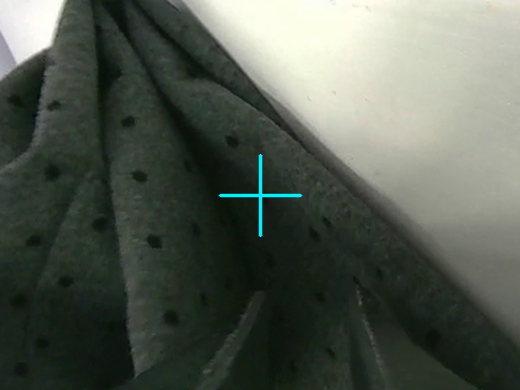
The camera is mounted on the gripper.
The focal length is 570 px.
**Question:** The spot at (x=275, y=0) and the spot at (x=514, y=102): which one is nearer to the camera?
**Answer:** the spot at (x=514, y=102)

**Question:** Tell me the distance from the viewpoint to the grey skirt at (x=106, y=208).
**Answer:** around 17.2 centimeters

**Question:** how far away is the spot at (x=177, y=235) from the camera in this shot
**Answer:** around 16.7 centimeters

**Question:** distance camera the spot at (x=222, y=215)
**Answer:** around 18.6 centimeters

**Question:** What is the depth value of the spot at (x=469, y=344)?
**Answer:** around 13.2 centimeters

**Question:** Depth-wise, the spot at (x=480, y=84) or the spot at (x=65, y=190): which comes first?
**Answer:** the spot at (x=480, y=84)

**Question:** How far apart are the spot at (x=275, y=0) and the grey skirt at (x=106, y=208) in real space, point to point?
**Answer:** around 7.5 centimeters

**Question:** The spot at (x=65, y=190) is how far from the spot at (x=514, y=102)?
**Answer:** around 12.4 centimeters

